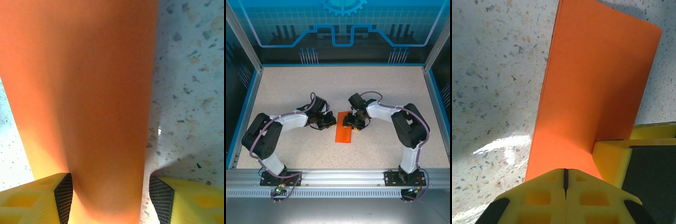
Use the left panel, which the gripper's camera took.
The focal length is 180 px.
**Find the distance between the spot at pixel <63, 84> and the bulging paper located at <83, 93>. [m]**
Somewhere around 0.010 m.

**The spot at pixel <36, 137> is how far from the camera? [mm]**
The camera is 108 mm from the spot at pixel <36, 137>.

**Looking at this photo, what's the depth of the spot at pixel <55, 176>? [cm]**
8.4 cm.

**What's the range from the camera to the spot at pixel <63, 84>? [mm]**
79 mm, roughly.

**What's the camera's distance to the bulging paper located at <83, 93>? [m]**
Roughly 0.076 m from the viewpoint.

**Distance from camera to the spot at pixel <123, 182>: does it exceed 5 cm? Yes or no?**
yes

